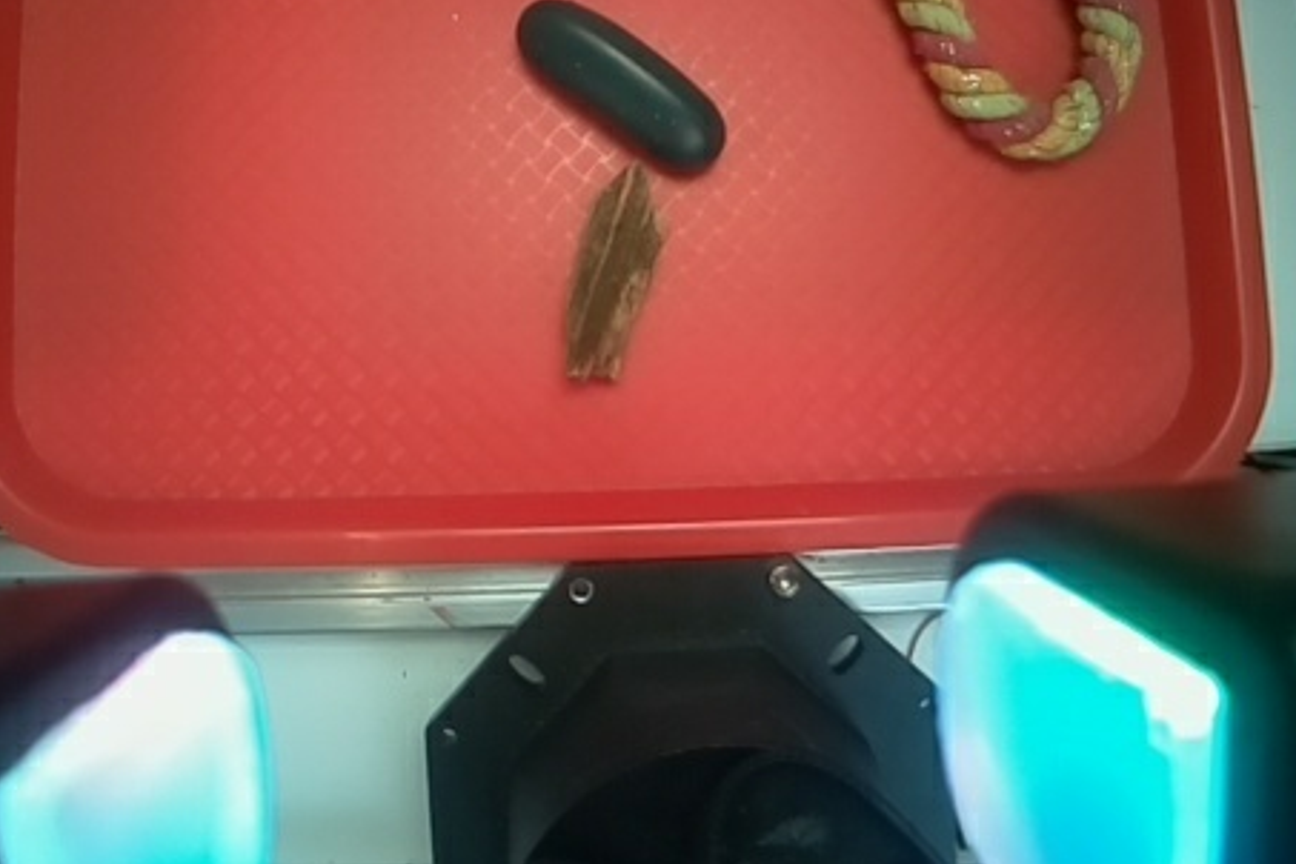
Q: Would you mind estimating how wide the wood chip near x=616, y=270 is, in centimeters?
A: Approximately 2.4 cm.
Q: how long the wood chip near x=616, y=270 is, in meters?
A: I'd guess 0.068 m.
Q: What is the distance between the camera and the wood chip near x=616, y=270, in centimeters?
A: Close to 28.2 cm.
